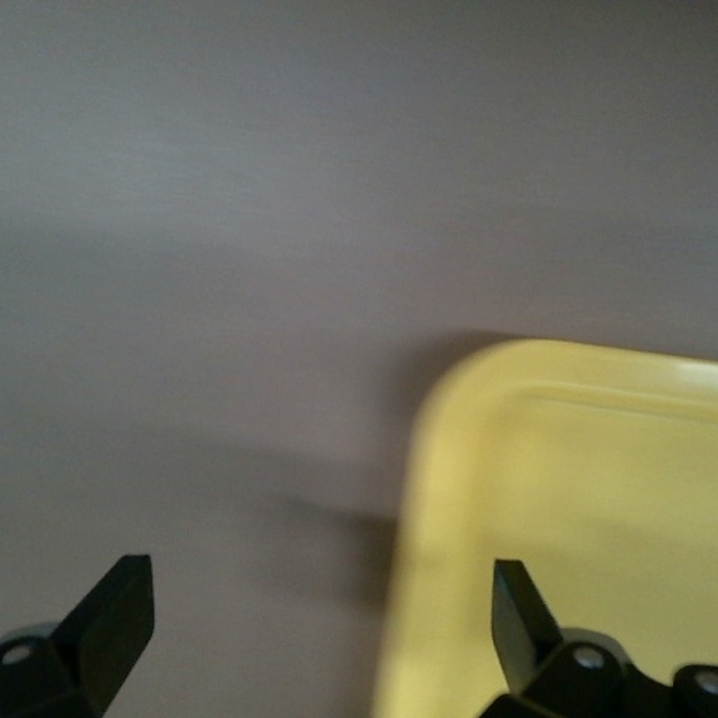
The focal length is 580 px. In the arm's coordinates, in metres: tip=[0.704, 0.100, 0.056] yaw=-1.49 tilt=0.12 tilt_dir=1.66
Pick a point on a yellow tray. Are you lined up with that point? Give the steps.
Yellow tray: pixel (663, 489)
Spot straight below the gripper: (353, 501)
Gap right in the picture ≈ 0.111 m
Gap up in the picture ≈ 0.007 m
Picture right, in the arm's axes = (cos(yaw), sin(yaw)) = (cos(-1.49), sin(-1.49)) = (0.081, -0.997)
Picture up, in the arm's axes = (-sin(yaw), cos(yaw)) = (0.997, 0.081)
Move = gap right × picture right + gap up × picture up = 0.111 × (0.081, -0.997) + 0.007 × (0.997, 0.081) = (0.016, -0.110) m
New position = tip + move = (0.704, 0.100) + (0.016, -0.110) = (0.720, -0.010) m
Length of the move = √(0.016² + (-0.110)²) = 0.111 m
Lined up (within 0.02 m)? 0.111 ≥ 0.02, so no
